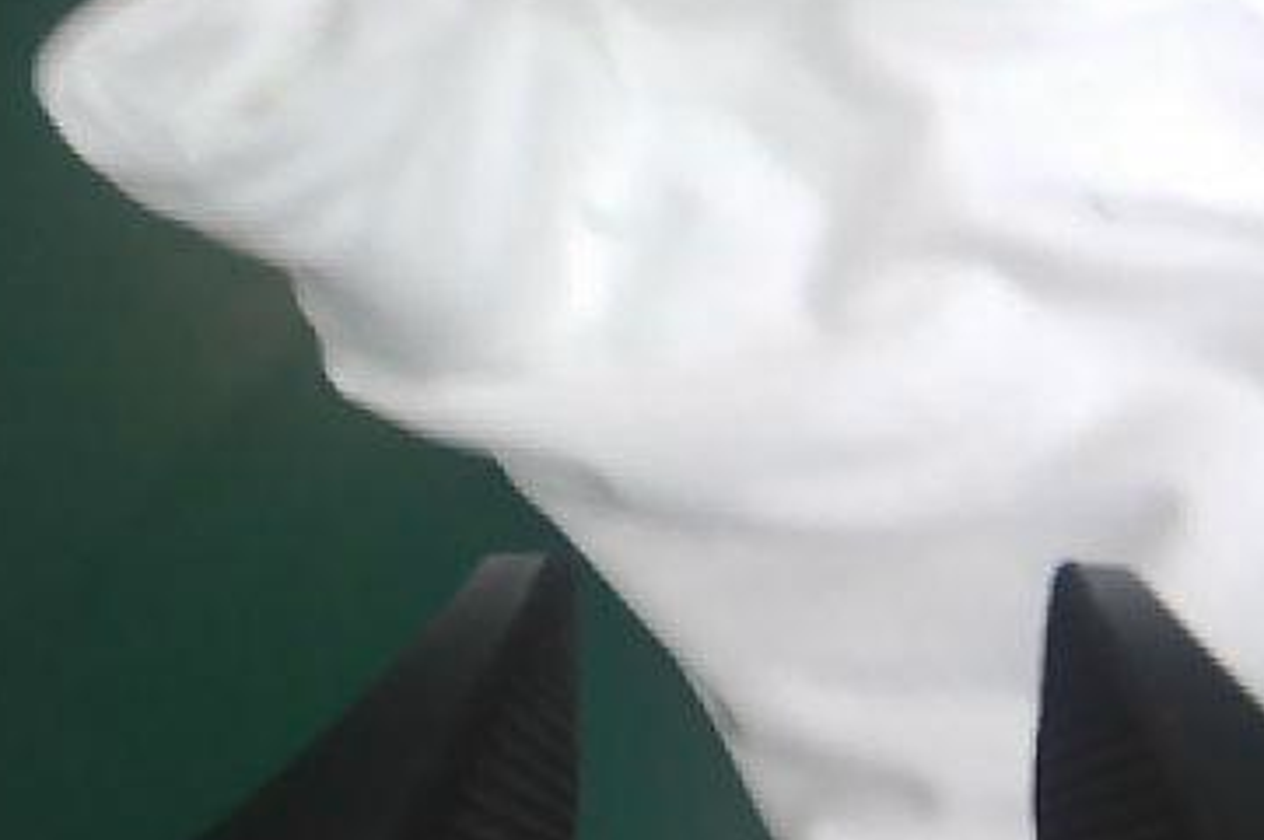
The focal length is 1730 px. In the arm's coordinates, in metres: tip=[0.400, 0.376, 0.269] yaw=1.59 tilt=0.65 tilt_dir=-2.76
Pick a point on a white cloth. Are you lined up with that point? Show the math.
White cloth: pixel (803, 64)
Going straight down, the gripper lands at: (1058, 669)
Error right in the picture ≈ -0.039 m
Error up in the picture ≈ 0.100 m
Picture right, in the arm's axes = (cos(yaw), sin(yaw)) = (cos(1.59), sin(1.59)) = (-0.019, 1.000)
Picture up, in the arm's axes = (-sin(yaw), cos(yaw)) = (-1.000, -0.019)
Move = error right · picture right + error up · picture up = -0.039 · (-0.019, 1.000) + 0.100 · (-1.000, -0.019) = (-0.099, -0.041) m
Goal = tip + move = (0.400, 0.376) + (-0.099, -0.041) = (0.301, 0.335) m
Distance to move = √((-0.099)² + (-0.041)²) = 0.107 m
Lined up (within 0.02 m)? 0.107 ≥ 0.02, so no
